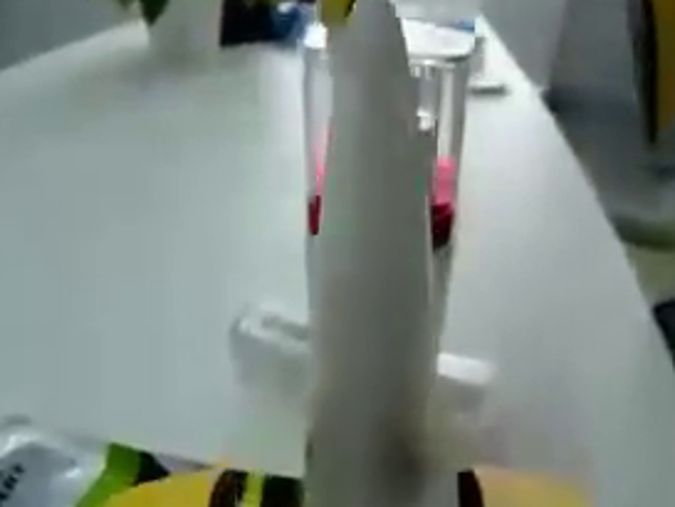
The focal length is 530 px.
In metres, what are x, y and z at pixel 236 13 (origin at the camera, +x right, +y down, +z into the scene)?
(-0.201, -0.480, 0.959)

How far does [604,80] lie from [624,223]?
46.6 centimetres

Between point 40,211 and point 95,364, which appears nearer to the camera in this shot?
point 95,364

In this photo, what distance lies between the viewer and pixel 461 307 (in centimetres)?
29.4

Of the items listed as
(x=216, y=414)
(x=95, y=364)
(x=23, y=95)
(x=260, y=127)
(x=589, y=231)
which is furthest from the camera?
(x=23, y=95)

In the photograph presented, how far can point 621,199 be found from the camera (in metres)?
1.230

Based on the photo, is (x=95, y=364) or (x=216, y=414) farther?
(x=95, y=364)

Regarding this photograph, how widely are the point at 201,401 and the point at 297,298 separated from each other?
3.58 inches

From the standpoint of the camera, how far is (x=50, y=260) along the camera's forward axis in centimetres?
33.3

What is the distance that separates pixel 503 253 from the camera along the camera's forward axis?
0.341m

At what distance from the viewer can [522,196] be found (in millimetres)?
413

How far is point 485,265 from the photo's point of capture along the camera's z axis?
328mm

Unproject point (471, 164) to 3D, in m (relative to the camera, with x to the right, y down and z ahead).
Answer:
(0.122, -0.081, 0.464)

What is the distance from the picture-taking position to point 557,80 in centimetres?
137.7

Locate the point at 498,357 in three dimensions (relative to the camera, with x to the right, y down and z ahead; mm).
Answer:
(83, 54, 259)

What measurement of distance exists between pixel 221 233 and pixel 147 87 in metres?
0.485

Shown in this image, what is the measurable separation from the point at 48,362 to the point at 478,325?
0.780 ft

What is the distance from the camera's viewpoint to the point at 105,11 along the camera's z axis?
6.896 feet

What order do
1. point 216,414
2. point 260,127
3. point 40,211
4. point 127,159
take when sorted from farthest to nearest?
point 260,127 > point 127,159 > point 40,211 > point 216,414

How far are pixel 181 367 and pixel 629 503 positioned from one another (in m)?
0.221

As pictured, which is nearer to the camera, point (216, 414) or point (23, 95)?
point (216, 414)

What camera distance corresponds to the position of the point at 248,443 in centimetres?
21.5

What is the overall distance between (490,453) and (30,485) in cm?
20.0
